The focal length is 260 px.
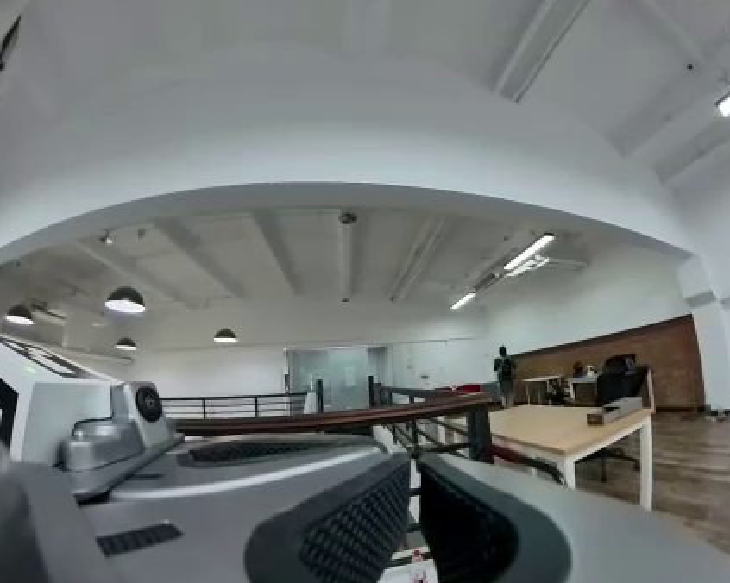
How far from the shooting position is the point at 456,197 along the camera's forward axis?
1.530 m

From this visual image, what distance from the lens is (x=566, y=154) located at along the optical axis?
1.821 m

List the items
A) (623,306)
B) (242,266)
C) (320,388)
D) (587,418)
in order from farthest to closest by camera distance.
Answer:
(320,388), (242,266), (623,306), (587,418)

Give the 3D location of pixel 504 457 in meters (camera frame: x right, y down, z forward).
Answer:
(0.474, 0.575, 0.709)

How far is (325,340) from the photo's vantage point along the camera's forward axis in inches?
284.05

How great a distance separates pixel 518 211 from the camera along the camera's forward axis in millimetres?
1613

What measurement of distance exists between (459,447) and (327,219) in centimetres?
406.1

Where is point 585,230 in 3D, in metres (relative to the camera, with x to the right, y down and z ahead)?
(1.824, -0.591, 1.743)

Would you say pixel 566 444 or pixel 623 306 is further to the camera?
pixel 623 306

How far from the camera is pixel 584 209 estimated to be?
1.611m

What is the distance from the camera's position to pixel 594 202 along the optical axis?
166.3 cm

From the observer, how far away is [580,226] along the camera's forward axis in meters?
1.709

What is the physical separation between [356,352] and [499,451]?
6704 mm

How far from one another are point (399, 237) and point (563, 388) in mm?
4385

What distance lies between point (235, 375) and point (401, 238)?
18.854 ft

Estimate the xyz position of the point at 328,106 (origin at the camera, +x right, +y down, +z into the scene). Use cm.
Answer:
(-27.9, -126.5, 165.9)

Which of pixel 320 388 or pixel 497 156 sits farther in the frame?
pixel 320 388

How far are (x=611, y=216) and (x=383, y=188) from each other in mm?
1980

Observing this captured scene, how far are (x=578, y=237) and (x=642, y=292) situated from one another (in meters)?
1.486

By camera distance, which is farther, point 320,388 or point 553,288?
point 320,388

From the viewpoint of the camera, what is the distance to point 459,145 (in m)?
1.648

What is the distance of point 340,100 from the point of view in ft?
5.545

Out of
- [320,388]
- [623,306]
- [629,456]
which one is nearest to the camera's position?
[629,456]
